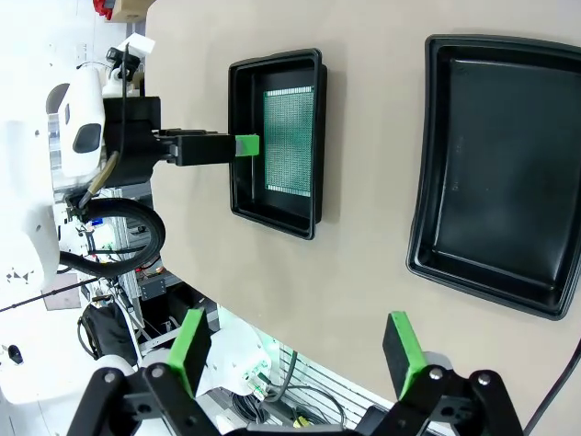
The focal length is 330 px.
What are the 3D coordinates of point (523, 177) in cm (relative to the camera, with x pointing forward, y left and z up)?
(20.2, -17.4, 3.1)

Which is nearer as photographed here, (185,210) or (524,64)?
(524,64)

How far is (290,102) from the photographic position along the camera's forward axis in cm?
35.1

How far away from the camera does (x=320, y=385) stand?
0.639m

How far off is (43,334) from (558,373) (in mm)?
3237

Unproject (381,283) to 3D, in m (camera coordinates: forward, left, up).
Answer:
(0.319, -0.092, -0.066)

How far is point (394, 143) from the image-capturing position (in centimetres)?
27.8

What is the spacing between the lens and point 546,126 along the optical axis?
18.0 centimetres

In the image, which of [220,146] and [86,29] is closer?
[220,146]

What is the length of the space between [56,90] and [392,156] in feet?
6.204

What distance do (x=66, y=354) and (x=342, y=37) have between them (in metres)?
3.256

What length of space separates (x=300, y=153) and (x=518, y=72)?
23.8 centimetres

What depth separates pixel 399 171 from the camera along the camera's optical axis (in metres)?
0.281

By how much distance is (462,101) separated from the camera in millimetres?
222

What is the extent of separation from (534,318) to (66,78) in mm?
3398

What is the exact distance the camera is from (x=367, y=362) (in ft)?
1.158

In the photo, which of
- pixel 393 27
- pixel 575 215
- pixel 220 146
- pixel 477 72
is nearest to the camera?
pixel 575 215

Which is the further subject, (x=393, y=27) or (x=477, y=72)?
(x=393, y=27)

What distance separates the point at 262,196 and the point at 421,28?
0.272 meters

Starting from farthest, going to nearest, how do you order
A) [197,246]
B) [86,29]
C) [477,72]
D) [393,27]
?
[86,29] > [197,246] > [393,27] > [477,72]

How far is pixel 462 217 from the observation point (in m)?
0.244

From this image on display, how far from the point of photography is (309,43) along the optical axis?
12.42 inches

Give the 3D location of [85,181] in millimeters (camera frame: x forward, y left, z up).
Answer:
(250, 180, 33)
